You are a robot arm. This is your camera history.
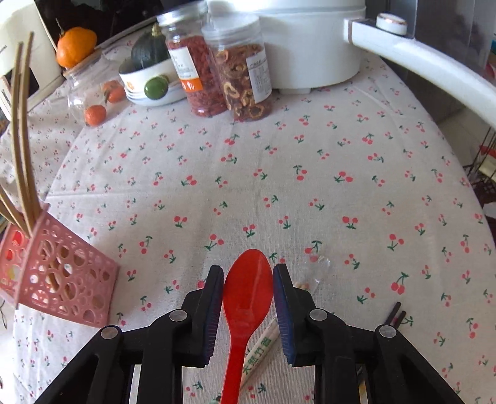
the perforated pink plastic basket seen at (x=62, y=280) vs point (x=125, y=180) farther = point (x=125, y=180)
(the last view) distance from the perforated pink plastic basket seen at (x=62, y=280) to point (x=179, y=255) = 104 mm
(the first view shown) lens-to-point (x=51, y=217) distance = 119 mm
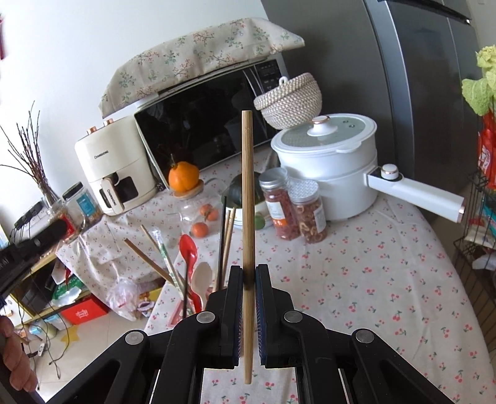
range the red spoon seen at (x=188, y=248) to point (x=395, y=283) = 332 mm
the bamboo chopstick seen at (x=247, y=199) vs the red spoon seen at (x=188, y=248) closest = the bamboo chopstick
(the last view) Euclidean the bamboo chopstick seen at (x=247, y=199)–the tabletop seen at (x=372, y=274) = 342 mm
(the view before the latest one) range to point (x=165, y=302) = 169 mm
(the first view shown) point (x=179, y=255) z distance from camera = 190 mm
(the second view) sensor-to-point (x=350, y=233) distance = 446 mm
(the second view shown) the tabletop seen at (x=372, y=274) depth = 350 mm
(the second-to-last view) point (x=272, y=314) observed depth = 153 mm
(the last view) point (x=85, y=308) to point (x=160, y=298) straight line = 761 mm
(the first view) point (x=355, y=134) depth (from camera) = 225 mm
